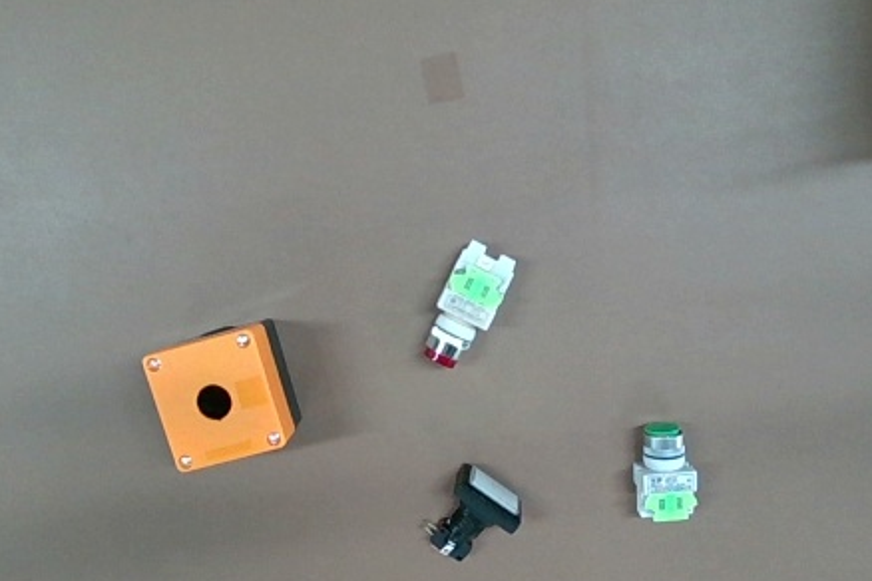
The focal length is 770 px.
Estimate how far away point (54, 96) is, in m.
0.503
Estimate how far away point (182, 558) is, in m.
0.560
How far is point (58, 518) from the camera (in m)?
0.554
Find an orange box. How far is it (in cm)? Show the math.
Location: (223, 394)
Edges: (205, 334), (240, 456)
Apparent span = √((240 - 205)² + (456 - 334)²) = 127 px
Real span ≈ 7.9 cm
Depth = focal length × real span / apparent span = 770 × 7.9 / 127 = 47.9 cm
